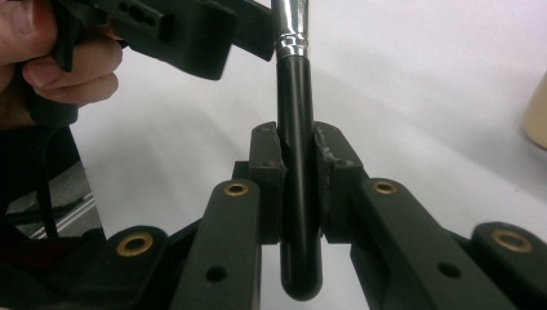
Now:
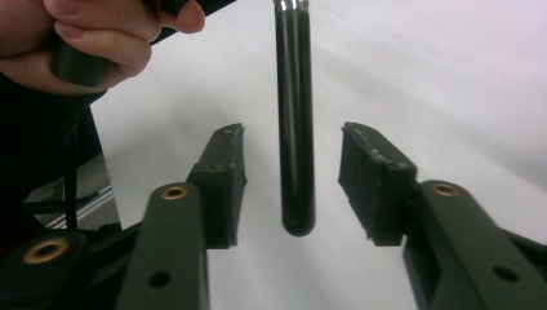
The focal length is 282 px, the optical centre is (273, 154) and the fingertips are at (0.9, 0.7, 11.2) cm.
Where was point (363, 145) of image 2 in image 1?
[319, 143]
